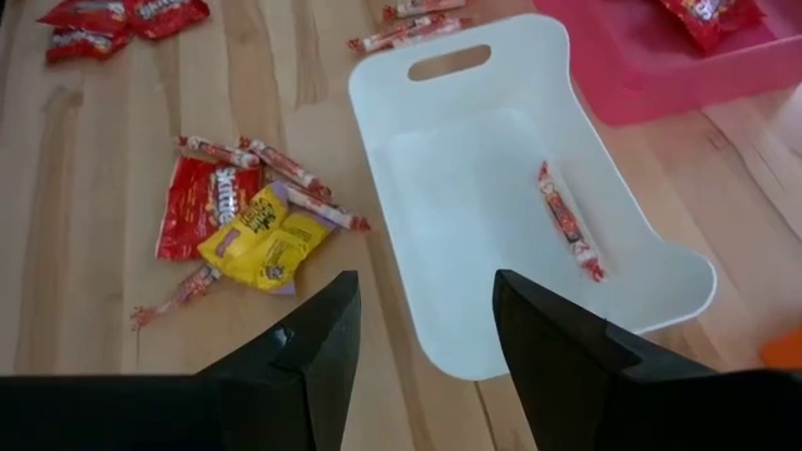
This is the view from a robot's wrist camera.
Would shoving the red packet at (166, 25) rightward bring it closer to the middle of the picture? yes
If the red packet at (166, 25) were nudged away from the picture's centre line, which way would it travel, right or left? left
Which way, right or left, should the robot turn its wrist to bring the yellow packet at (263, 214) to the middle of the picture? left
